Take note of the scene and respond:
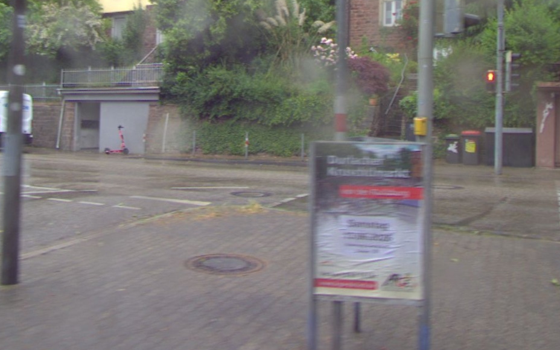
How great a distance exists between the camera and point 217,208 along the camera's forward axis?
27.7ft

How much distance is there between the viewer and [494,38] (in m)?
17.8

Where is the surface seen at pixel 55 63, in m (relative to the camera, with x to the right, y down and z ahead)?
(-11.10, -5.23, 27.97)

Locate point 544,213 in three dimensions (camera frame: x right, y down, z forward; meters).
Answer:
(3.60, 0.48, 8.87)

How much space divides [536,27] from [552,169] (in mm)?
4442

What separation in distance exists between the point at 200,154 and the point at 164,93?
4.48 meters

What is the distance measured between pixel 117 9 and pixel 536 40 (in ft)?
78.4

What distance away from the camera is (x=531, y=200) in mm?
10273

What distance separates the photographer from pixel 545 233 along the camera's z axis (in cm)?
766

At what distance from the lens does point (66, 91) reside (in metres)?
26.6

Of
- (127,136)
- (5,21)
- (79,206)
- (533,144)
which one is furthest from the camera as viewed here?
(5,21)

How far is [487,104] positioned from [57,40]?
18.8m

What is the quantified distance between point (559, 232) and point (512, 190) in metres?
3.80

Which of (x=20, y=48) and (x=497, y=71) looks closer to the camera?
(x=497, y=71)

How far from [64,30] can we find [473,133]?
18.6 metres

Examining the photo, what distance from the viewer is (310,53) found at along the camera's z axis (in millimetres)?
29741

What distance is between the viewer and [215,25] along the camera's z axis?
22.7 meters

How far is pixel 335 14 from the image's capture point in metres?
36.5

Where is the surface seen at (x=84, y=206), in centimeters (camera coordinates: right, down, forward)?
(-287, 46, 849)

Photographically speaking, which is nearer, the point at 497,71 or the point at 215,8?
the point at 497,71

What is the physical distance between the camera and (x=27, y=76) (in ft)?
93.5

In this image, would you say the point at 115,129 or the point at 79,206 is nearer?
the point at 79,206

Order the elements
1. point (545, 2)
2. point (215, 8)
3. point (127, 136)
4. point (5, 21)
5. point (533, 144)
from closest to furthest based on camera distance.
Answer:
point (533, 144) → point (545, 2) → point (215, 8) → point (127, 136) → point (5, 21)
